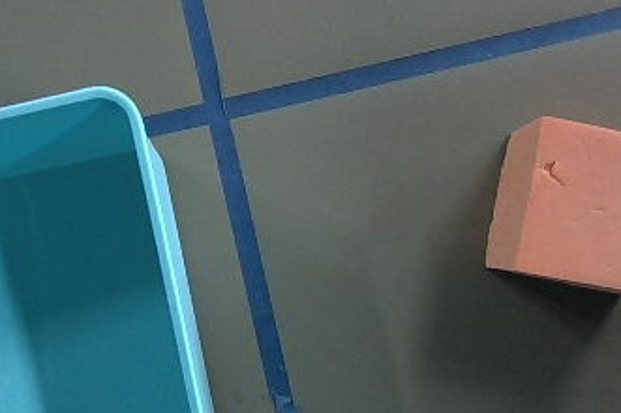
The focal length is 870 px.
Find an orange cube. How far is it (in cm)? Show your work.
Pixel: (595, 199)
Edge pixels: (579, 285), (610, 130)
Span in pixels = sqrt((610 - 579)^2 + (285 - 130)^2) = 158 px
True span: about 6.0 cm
Distance = focal length * true span / span in pixels = 870 * 6.0 / 158 = 33.0 cm
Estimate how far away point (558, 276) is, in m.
0.33
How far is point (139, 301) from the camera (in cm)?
39.0
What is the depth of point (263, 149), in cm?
39.2
